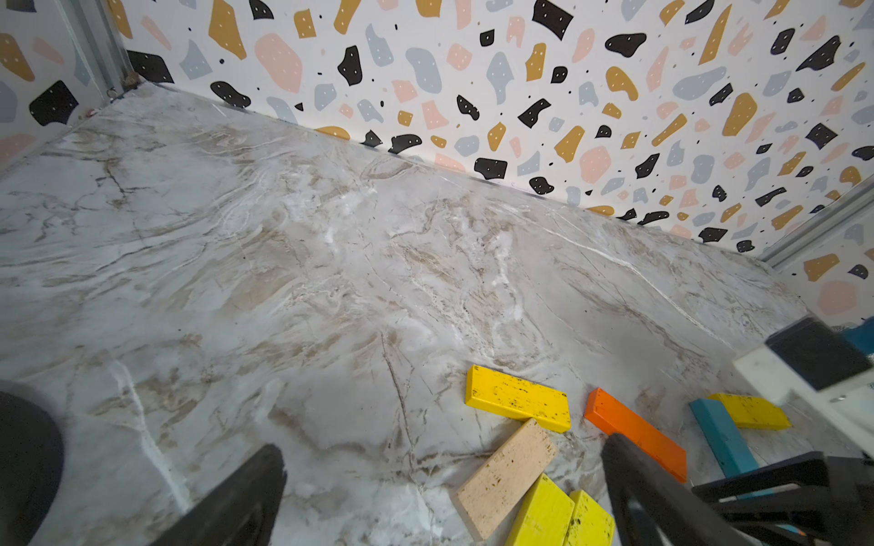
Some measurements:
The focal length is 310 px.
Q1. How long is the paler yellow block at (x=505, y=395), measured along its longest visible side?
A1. 0.093m

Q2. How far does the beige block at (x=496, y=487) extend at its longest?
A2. 0.090m

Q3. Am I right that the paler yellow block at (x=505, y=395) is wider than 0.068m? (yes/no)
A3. no

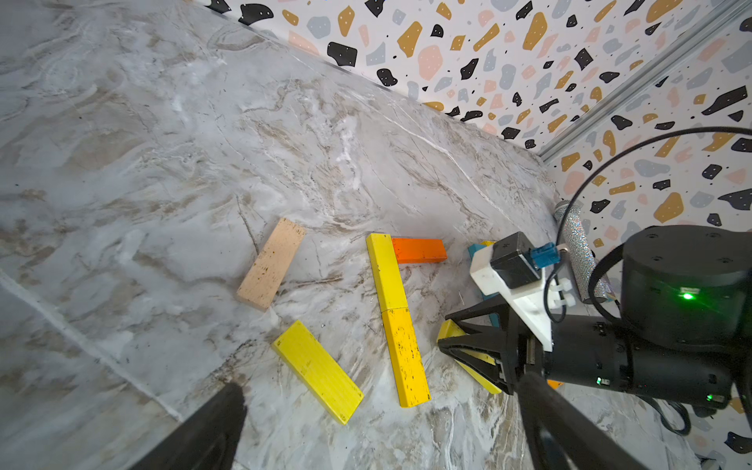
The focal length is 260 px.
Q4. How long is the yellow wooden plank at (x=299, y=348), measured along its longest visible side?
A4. 0.089m

